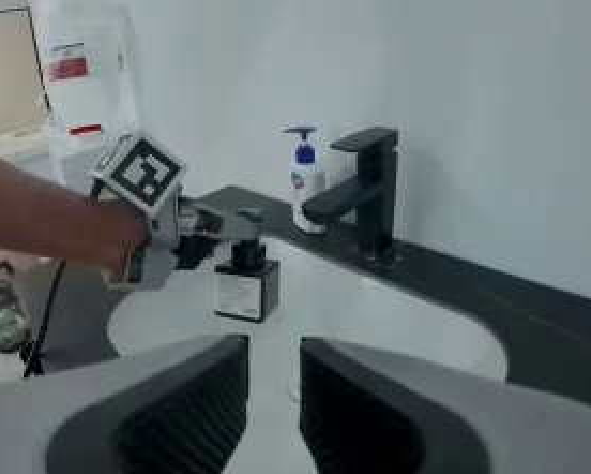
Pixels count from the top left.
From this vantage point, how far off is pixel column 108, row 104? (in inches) 33 in
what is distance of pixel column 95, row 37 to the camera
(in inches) 29 in
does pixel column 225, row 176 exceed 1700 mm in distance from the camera no
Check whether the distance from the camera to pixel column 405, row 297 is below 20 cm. no
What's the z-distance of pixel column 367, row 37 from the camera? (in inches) 15 in
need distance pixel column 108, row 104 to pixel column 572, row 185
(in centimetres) 110 cm
